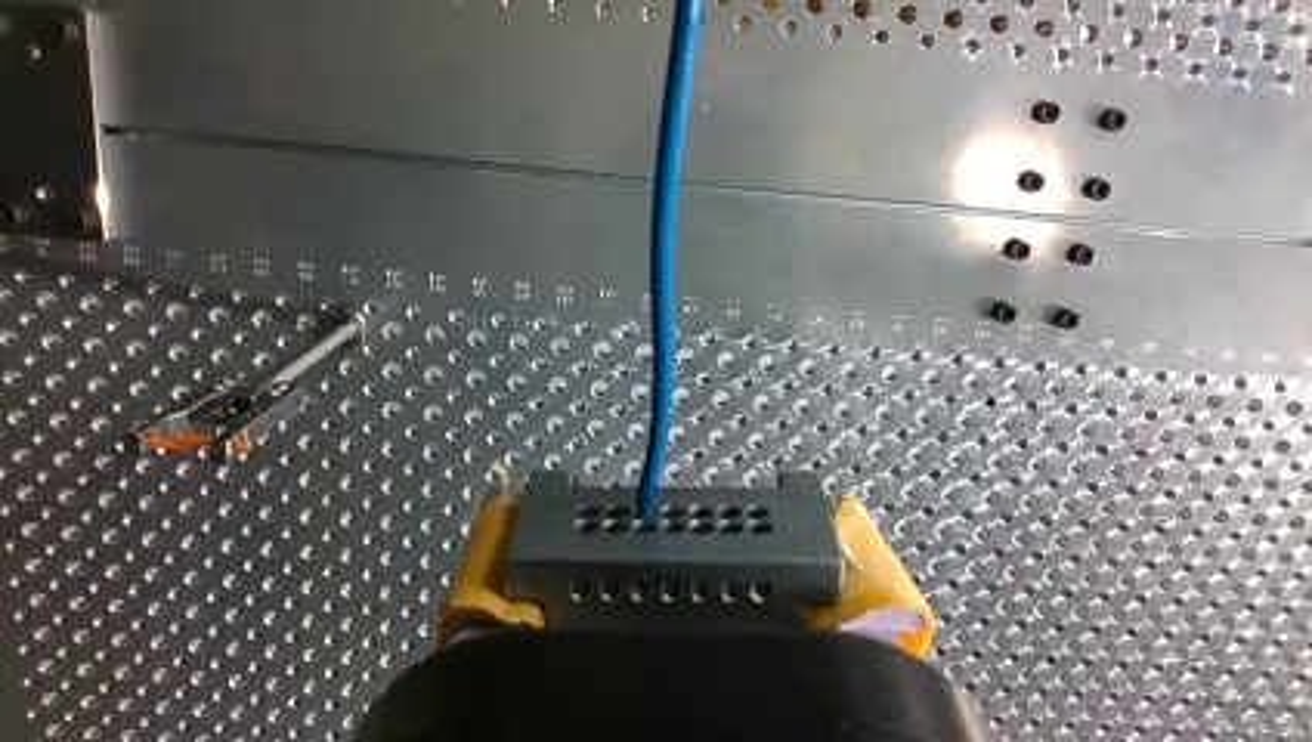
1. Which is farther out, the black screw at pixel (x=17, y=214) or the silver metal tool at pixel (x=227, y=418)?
The black screw
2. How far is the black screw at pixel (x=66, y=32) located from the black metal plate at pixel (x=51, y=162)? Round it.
6 centimeters
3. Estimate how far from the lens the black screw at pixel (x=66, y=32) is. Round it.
40 centimeters
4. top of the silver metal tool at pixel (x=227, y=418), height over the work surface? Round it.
16 centimeters
